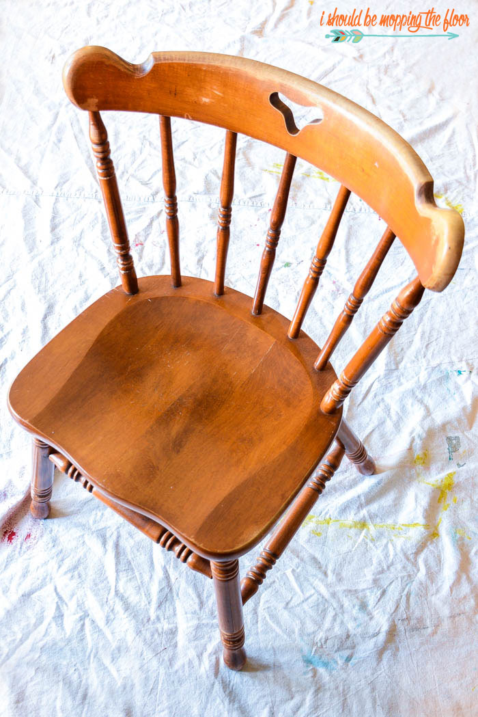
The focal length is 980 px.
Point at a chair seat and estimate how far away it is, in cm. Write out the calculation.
Pixel: (184, 408)
Endpoints: (40, 353), (318, 459)
Size in the image = √((318 − 40)² + (459 − 353)²) = 298 px
Actual size ≈ 38.8 cm
Distance = focal length × actual size ÷ size in the image = 980 × 38.8 ÷ 298 = 127.6 cm
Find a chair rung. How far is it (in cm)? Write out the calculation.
Pixel: (138, 520)
Endpoints: (48, 455), (211, 573)
Size in the image = √((211 − 48)² + (573 − 455)²) = 201 px
Actual size ≈ 25.5 cm
Distance = focal length × actual size ÷ size in the image = 980 × 25.5 ÷ 201 = 124.3 cm
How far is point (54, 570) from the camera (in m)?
1.540
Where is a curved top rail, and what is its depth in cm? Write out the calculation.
Pixel: (272, 123)
Endpoints: (83, 48), (461, 221)
Size in the image = √((461 − 83)² + (221 − 48)²) = 416 px
Actual size ≈ 49.0 cm
Distance = focal length × actual size ÷ size in the image = 980 × 49.0 ÷ 416 = 115.4 cm
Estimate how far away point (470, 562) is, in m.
1.548
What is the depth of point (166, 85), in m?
1.220
